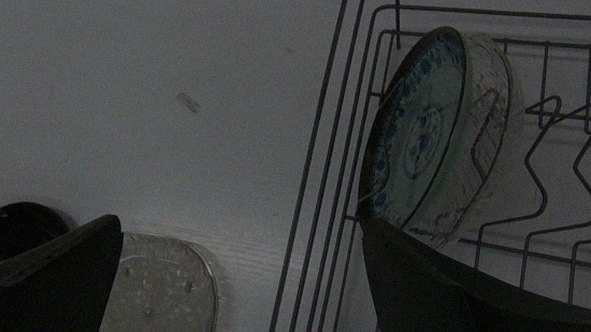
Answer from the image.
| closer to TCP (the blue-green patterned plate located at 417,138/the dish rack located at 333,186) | the blue-green patterned plate |
